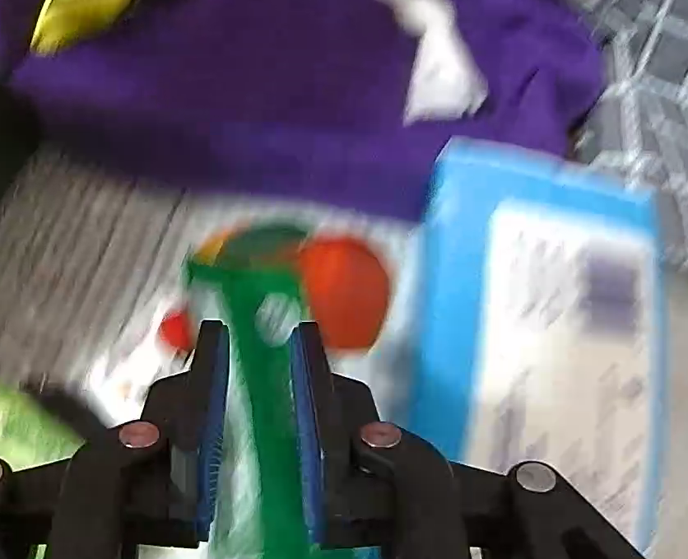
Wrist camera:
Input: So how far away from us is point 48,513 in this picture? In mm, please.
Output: Around 62 mm.
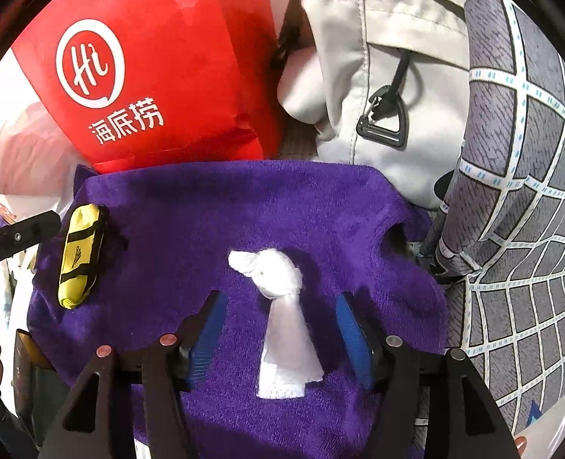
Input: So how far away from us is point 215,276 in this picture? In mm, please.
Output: Around 153 mm.
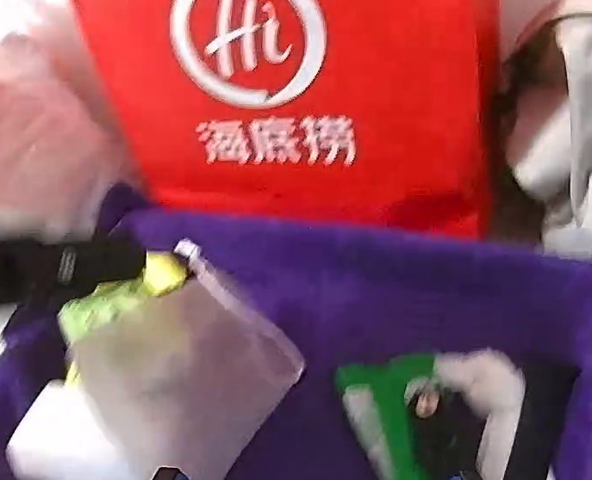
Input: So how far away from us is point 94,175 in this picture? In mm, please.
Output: Around 371 mm.
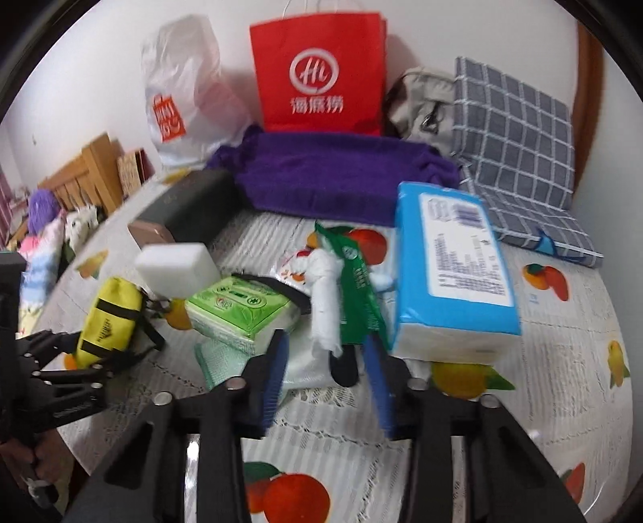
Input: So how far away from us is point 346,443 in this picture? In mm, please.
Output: Around 134 mm.
